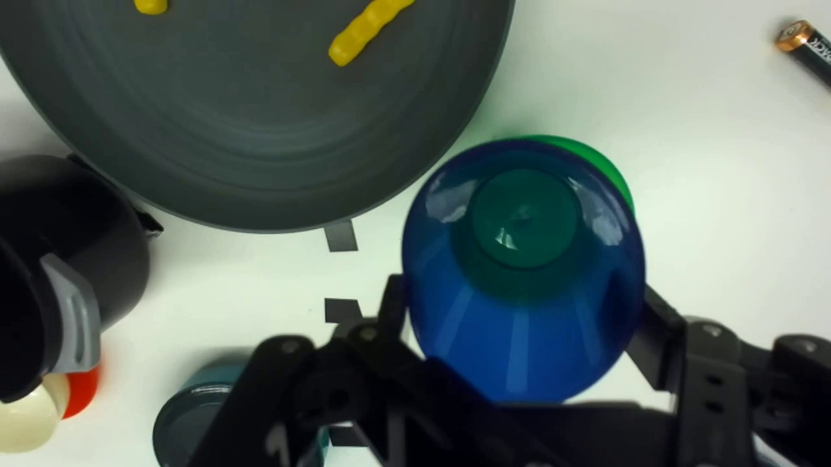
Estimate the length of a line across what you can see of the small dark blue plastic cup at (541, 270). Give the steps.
Real span ≈ 7.2 cm
Edge pixels: (404, 270), (644, 270)
Span in pixels = 644 - 404 = 240 px
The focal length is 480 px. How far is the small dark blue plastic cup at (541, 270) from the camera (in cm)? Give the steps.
Depth = focal length × real span / span in pixels = 480 × 7.2 / 240 = 14.4 cm
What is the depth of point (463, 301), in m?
0.156
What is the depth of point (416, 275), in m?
0.152
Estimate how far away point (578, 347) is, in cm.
14.9
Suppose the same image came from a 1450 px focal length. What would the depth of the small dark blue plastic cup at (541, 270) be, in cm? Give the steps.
Depth = focal length × real span / span in pixels = 1450 × 7.2 / 240 = 43.5 cm
